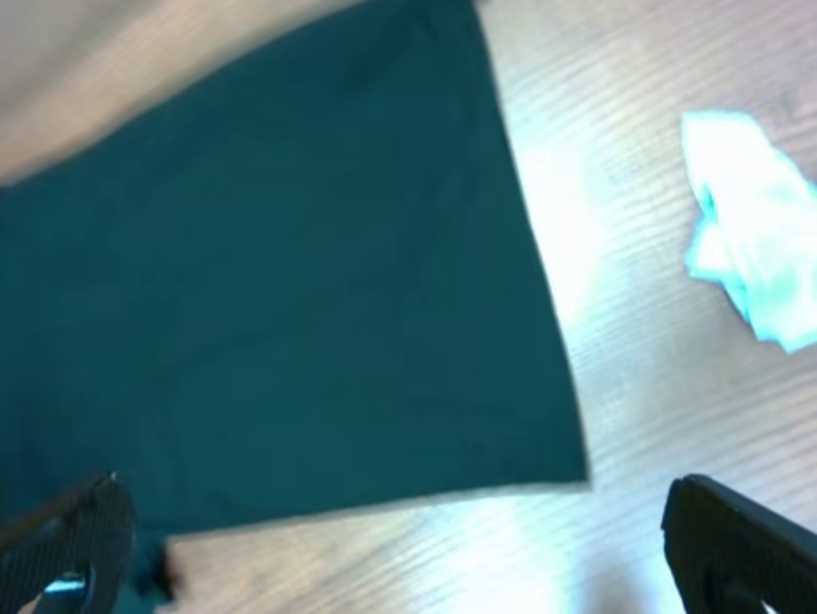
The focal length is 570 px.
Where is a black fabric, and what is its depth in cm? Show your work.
Pixel: (248, 291)
Edge pixels: (194, 85), (283, 515)
Span in pixels = √((283 − 194)² + (515 − 85)²) = 439 px
True span ≈ 39.7 cm
Distance from the camera = focal length × true span / span in pixels = 570 × 39.7 / 439 = 51.5 cm
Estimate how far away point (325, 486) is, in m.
0.48
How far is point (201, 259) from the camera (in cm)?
51.7
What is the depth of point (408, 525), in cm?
45.7
